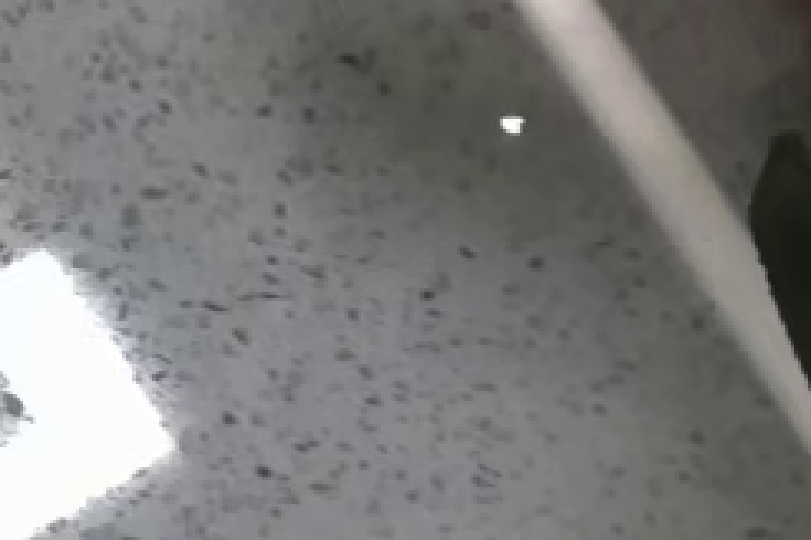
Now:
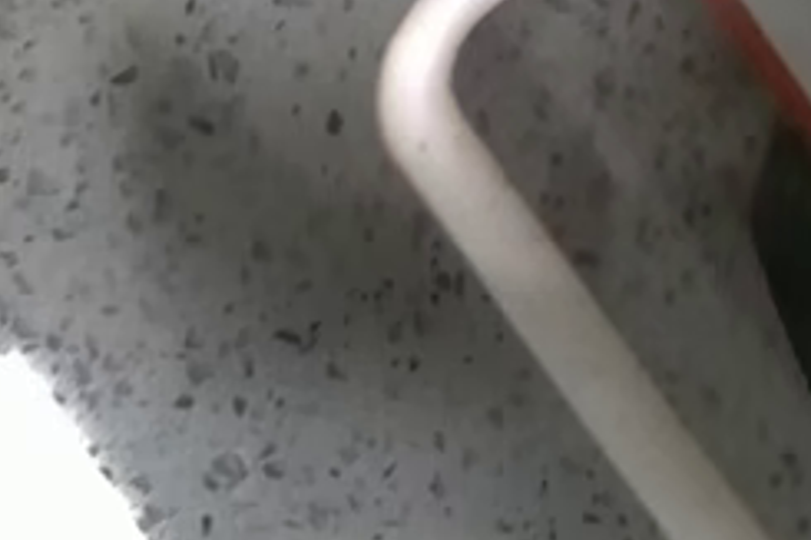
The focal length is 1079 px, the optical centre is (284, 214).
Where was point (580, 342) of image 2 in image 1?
[576, 19]
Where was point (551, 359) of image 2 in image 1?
[554, 33]
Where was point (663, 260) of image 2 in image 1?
[650, 7]
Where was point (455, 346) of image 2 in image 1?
[481, 73]
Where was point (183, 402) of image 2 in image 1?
[264, 113]
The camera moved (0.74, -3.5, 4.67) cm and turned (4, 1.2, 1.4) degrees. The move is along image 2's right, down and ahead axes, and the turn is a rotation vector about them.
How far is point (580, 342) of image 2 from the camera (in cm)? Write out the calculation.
In image 1: (576, 19)
Lens distortion: small
Without the rotation = (576, 19) rotated by (-4, -1.2, -1.4) degrees = (545, 90)
Disparity in y = 90 − 342 = -252 px
Pixels from centre = 90 − 214 = -124 px
Depth = (focal length × move down − pixels from centre × move ahead) ÷ disparity = (1079 × (-3.5) − (-124) × 4.67) ÷ (-252) = (-3776.5 − (-579.08)) ÷ (-252) = -3197.42 ÷ (-252) = 12.7 cm
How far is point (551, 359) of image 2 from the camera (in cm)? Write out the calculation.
In image 1: (554, 33)
Lens distortion: small
Without the rotation = (554, 33) rotated by (-4, -1.2, -1.4) degrees = (524, 104)
Disparity in y = 104 − 359 = -255 px
Pixels from centre = 104 − 214 = -110 px
Depth = (focal length × move down − pixels from centre × move ahead) ÷ disparity = (1079 × (-3.5) − (-110) × 4.67) ÷ (-255) = (-3776.5 − (-513.7)) ÷ (-255) = -3262.8 ÷ (-255) = 12.8 cm
